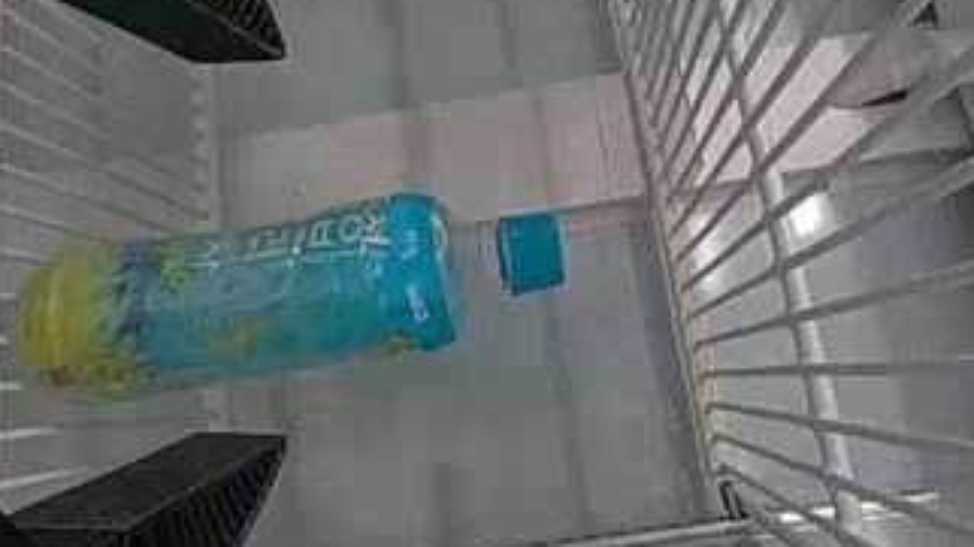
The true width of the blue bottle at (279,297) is 52 mm.
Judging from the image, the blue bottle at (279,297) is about 164 mm long.
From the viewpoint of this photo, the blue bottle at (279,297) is 236 mm away.
